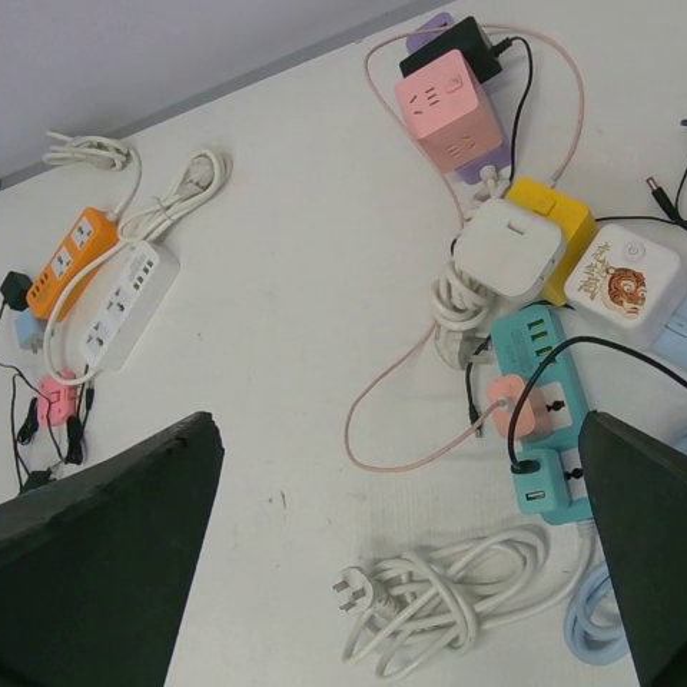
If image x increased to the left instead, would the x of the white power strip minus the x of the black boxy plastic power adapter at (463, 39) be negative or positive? positive
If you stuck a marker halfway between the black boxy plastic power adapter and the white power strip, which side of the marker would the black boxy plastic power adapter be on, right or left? right
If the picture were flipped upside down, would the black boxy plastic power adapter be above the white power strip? no
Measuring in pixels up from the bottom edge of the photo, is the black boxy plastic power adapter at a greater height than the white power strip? yes
